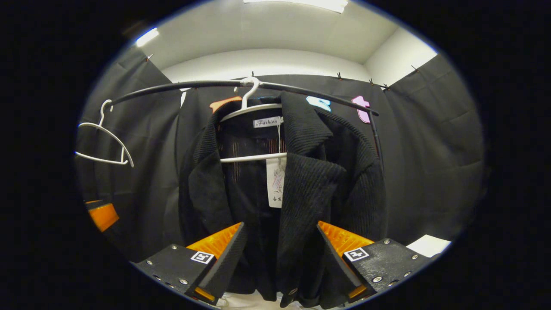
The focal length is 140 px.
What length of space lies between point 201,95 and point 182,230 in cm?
127.9

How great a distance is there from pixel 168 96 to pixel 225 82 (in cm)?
112.4

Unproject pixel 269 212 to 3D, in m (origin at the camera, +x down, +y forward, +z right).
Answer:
(0.104, 0.218, -0.012)

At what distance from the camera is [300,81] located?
1030 mm

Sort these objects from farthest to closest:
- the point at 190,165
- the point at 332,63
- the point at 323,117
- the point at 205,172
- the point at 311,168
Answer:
the point at 332,63 > the point at 190,165 > the point at 205,172 > the point at 323,117 > the point at 311,168

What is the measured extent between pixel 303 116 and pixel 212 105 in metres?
1.117

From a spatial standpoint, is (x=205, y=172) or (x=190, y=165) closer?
(x=205, y=172)

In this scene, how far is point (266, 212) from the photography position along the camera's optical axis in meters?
0.218

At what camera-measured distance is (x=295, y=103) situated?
0.182 metres

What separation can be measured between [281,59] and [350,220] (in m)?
2.166

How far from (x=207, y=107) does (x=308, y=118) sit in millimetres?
1140

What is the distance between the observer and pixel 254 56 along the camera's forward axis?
150.5cm

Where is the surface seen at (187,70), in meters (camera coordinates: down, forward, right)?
(-1.356, 1.179, -1.211)

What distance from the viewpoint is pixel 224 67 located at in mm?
1418

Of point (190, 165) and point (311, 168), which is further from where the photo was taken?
point (190, 165)

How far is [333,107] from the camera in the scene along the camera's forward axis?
0.943 m

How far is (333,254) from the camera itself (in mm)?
68

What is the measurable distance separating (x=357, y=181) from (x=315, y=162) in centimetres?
7.3

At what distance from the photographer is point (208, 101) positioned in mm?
1016

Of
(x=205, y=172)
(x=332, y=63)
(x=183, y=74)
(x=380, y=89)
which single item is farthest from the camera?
(x=332, y=63)

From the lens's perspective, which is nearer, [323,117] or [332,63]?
[323,117]

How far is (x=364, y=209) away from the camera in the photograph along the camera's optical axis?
0.433ft

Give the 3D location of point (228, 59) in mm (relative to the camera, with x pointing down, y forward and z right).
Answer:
(-1665, 1423, -713)
